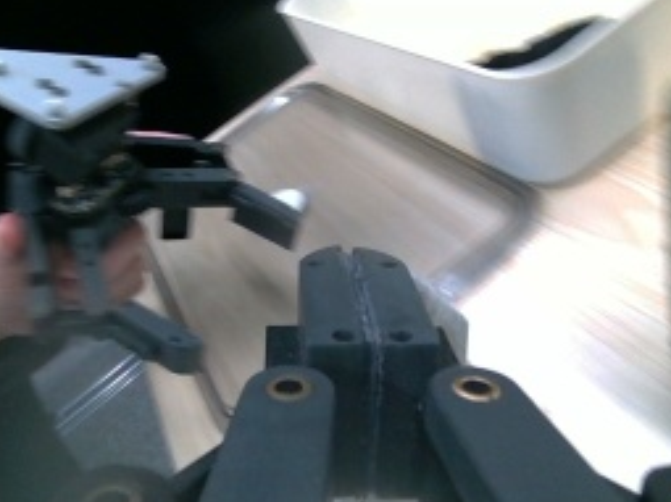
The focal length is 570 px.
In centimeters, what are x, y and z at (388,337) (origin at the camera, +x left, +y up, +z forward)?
(-0.7, -1.2, 8.1)

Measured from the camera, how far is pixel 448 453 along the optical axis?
0.065 m

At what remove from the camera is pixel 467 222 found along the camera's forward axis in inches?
12.49

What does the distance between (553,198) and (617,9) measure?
0.177 metres

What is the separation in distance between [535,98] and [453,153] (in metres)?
0.095

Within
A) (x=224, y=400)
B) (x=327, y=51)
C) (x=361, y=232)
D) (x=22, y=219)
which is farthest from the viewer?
(x=327, y=51)

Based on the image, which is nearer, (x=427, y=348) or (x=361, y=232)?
(x=427, y=348)

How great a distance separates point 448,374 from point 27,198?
0.779 ft

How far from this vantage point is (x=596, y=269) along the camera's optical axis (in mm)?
264

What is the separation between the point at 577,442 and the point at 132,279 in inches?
8.76

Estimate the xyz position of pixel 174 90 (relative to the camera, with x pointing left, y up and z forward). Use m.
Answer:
(0.359, 0.359, 1.259)

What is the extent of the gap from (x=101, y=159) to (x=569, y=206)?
0.229 metres

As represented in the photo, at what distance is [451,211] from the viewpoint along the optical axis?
32.8cm

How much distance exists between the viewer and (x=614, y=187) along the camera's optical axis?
29.2 cm

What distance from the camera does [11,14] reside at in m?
1.040

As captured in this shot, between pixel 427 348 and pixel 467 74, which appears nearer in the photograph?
pixel 427 348

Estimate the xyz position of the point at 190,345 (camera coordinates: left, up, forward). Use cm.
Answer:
(5.8, -3.8, 22.5)

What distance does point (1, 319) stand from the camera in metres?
0.296

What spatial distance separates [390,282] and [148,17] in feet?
4.067

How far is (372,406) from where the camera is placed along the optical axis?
81mm

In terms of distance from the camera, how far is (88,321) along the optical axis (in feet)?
0.750

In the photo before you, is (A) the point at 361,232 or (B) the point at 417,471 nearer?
(B) the point at 417,471

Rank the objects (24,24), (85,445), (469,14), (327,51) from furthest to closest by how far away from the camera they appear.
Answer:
(85,445) > (24,24) > (469,14) > (327,51)
